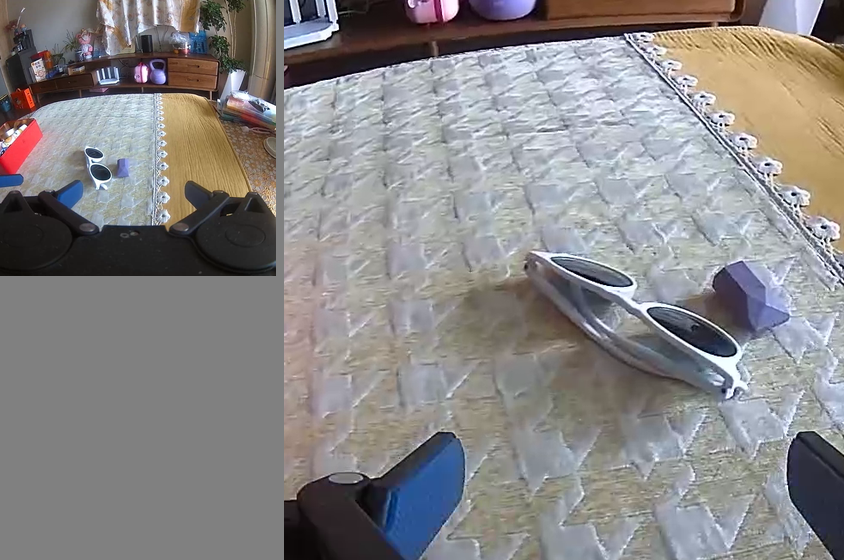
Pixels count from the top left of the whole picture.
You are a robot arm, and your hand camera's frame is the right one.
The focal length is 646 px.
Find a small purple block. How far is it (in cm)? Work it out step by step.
Position in the image: (752, 296)
Endpoints: (730, 263), (773, 329)
Size in pixels = √((773 - 730)² + (329 - 263)²) = 79 px
Real size ≈ 3.7 cm
Distance from the camera = focal length × real size / size in pixels = 646 × 3.7 / 79 = 30.3 cm
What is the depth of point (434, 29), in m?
1.48
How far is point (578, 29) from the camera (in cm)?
161.9
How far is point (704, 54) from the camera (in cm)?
54.7
